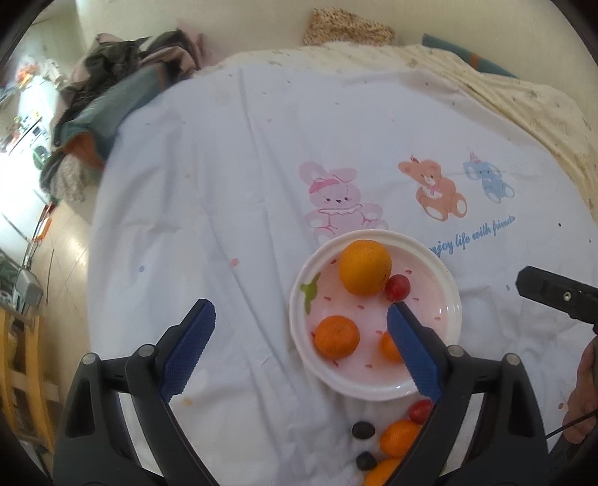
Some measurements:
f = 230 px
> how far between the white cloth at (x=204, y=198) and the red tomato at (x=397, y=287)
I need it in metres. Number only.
0.287
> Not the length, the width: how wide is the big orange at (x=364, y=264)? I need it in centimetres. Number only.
5.7
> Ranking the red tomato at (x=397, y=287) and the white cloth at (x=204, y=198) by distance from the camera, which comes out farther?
white cloth
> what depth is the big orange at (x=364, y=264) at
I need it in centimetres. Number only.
22.5
